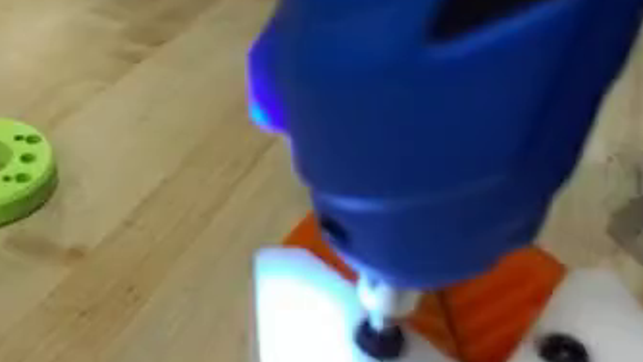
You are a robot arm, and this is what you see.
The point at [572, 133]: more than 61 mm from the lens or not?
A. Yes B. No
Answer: A
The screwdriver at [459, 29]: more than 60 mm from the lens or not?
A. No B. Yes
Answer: B
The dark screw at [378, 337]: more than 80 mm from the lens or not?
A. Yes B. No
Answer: A
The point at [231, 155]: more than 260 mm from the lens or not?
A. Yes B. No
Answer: A
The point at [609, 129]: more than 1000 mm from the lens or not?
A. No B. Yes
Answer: A
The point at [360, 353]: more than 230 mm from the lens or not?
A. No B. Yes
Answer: A
